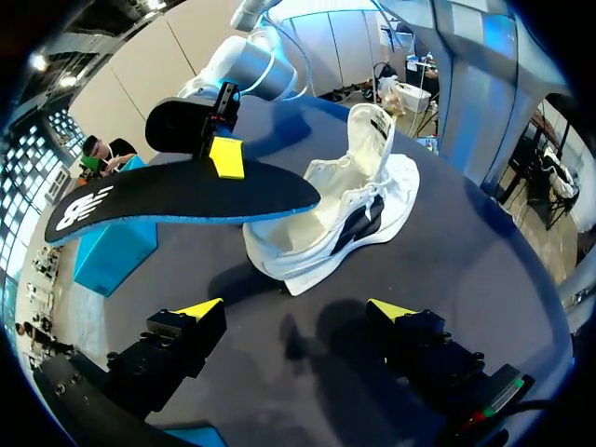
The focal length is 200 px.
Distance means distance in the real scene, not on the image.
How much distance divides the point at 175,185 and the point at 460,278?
344 millimetres

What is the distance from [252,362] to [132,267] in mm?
406

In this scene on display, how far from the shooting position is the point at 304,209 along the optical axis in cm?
15.2

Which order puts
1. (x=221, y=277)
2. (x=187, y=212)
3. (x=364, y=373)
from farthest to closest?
(x=221, y=277), (x=364, y=373), (x=187, y=212)

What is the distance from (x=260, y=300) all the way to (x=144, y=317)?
29.2cm

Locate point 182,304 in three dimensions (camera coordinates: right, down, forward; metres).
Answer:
(-0.206, 0.140, 0.296)

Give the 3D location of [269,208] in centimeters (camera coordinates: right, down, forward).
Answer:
(-1.8, -1.3, 13.0)

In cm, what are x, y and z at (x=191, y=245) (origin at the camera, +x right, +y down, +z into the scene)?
(-21.7, 3.6, 36.6)

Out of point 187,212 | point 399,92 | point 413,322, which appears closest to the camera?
point 413,322

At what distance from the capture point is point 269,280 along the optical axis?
11.23 inches

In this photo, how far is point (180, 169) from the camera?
12.3 cm

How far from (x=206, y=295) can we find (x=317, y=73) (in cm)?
247.2

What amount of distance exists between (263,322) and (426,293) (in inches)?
9.10

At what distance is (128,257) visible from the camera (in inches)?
13.79

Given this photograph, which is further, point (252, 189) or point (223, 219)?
point (252, 189)

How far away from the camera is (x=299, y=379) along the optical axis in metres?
0.20

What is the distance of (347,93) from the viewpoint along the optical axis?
211.6 cm

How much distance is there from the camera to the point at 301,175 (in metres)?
0.38

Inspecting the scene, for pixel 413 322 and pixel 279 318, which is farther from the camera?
pixel 279 318

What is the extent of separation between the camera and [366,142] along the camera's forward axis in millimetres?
210

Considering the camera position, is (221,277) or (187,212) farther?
(221,277)

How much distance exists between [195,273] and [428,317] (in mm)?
362

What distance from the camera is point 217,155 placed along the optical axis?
148 mm
